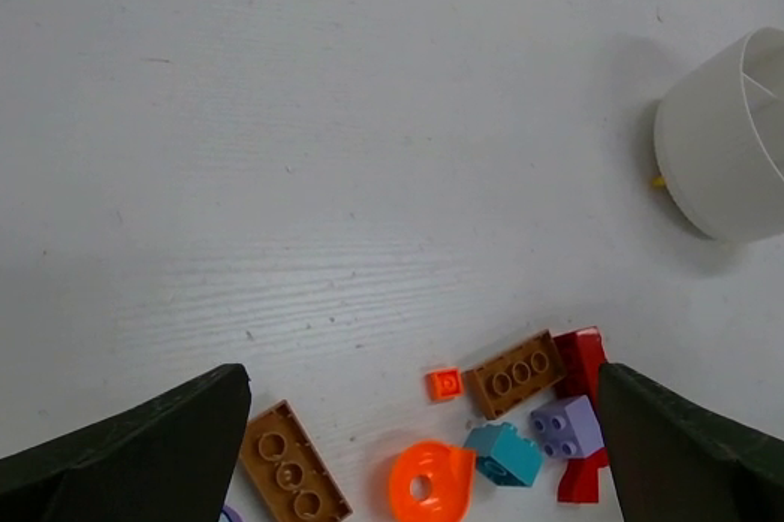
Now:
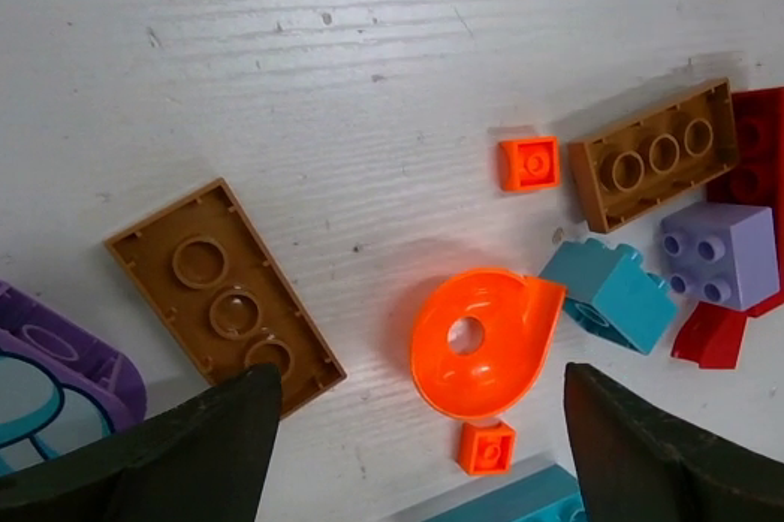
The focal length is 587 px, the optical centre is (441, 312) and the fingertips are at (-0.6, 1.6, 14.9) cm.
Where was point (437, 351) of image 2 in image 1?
[404, 495]
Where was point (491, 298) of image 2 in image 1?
[432, 459]
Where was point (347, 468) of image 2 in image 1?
out of view
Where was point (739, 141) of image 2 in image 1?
[564, 362]
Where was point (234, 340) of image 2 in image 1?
[289, 491]
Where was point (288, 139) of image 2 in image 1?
[314, 381]
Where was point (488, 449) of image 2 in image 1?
out of view
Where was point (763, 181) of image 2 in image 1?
[581, 383]
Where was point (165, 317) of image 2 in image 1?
[255, 479]
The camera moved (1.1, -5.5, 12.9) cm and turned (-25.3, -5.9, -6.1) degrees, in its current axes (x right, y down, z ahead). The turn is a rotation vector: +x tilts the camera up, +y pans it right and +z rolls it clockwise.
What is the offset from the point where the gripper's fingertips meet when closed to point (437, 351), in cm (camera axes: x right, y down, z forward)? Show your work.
In image 1: (404, 495)
Lens distortion: small
With the camera's turn undone = (404, 495) rotated by (25.3, 5.9, 6.1) degrees = (461, 228)
Disparity in y = 228 - 351 = -123 px
Pixels from centre = 228 - 312 = -84 px
Depth = (focal length * move down - pixels from centre * move ahead) / disparity = (587 * (-5.5) - (-84) * 12.9) / (-123) = (-3228.5 - (-1083.6)) / (-123) = -2144.9 / (-123) = 17.4 cm
Right of the camera = (x - centre x) * depth / focal length = (437 - 441) * 17.4 / 587 = -0.1 cm
Down from the camera = (y - centre y) * depth / focal length = (351 - 312) * 17.4 / 587 = 1.2 cm
Offset = (right, down, depth) - fingertips = (-0.1, 1.2, 17.4) - (-0.6, 1.6, 14.9) = (0.5, -0.4, 2.5) cm
Is that point where the fingertips would close? no
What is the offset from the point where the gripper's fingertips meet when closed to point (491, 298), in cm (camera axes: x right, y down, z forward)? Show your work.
In image 1: (432, 459)
Lens distortion: small
With the camera's turn undone = (432, 459) rotated by (25.3, 5.9, 6.1) degrees = (492, 197)
Disparity in y = 197 - 298 = -101 px
Pixels from centre = 197 - 312 = -115 px
Depth = (focal length * move down - pixels from centre * move ahead) / disparity = (587 * (-5.5) - (-115) * 12.9) / (-101) = (-3228.5 - (-1483.5)) / (-101) = -1745 / (-101) = 17.3 cm
Right of the camera = (x - centre x) * depth / focal length = (491 - 441) * 17.3 / 587 = 1.5 cm
Down from the camera = (y - centre y) * depth / focal length = (298 - 312) * 17.3 / 587 = -0.4 cm
Offset = (right, down, depth) - fingertips = (1.5, -0.4, 17.3) - (-0.6, 1.6, 14.9) = (2.1, -2.0, 2.4) cm
Is that point where the fingertips would close? no
